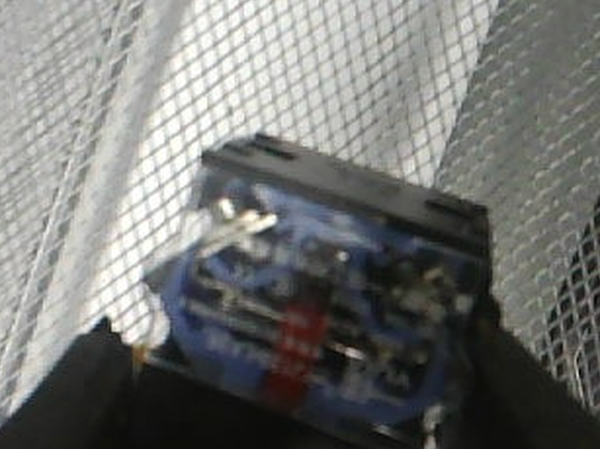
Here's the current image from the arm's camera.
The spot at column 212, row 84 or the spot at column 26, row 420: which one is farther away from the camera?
spot at column 212, row 84
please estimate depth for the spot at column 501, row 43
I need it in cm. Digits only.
28.0
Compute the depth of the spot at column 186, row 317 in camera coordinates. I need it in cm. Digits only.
10.7
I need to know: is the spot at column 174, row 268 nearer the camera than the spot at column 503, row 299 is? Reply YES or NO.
YES
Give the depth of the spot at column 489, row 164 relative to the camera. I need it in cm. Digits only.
28.4
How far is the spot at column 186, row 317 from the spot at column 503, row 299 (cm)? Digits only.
19.7
